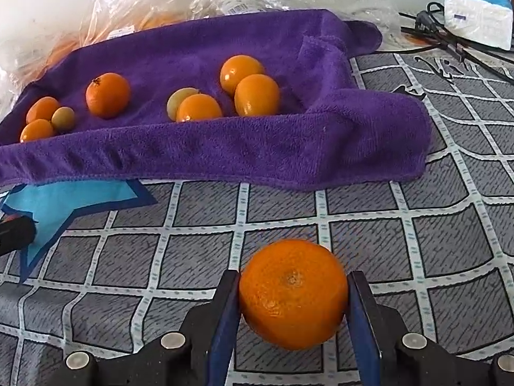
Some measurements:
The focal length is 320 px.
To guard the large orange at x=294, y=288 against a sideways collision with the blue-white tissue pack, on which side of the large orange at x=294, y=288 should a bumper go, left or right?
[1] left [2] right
2
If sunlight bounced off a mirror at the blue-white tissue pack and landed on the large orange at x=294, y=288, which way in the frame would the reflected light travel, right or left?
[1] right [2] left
2
